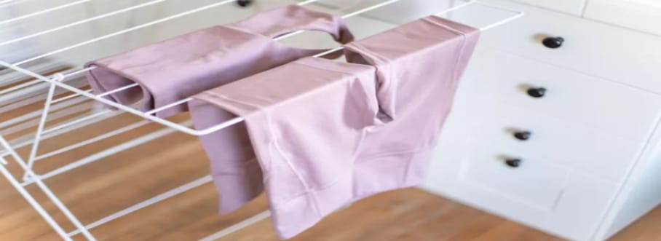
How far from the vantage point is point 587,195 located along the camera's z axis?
1604 millimetres

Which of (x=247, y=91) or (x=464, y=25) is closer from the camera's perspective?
(x=247, y=91)

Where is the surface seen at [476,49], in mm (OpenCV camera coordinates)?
(362, -175, 1520)

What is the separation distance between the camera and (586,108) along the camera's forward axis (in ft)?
4.80

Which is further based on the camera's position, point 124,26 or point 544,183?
point 124,26

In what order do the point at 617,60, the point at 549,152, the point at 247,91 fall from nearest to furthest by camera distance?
the point at 247,91 < the point at 617,60 < the point at 549,152

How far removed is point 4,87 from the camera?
7.45 ft

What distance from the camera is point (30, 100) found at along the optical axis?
6.95 ft

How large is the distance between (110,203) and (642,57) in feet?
4.80

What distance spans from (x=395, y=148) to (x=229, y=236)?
30.5 inches

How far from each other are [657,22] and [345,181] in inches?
29.6

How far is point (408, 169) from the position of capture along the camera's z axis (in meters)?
1.16

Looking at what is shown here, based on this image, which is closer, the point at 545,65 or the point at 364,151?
the point at 364,151

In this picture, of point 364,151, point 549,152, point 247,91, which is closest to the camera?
point 247,91

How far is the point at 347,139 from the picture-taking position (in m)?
0.97

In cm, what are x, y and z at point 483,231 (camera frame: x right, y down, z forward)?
(44, 32, 178)

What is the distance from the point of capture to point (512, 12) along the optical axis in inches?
54.9

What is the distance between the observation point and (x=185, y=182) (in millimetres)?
1909

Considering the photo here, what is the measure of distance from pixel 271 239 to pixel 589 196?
86 centimetres

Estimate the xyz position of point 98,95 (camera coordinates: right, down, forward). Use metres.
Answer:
(-0.35, -0.04, 0.92)

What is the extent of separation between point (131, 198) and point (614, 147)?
1.34 m

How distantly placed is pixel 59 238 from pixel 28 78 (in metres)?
0.85

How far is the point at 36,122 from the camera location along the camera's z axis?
6.61 feet
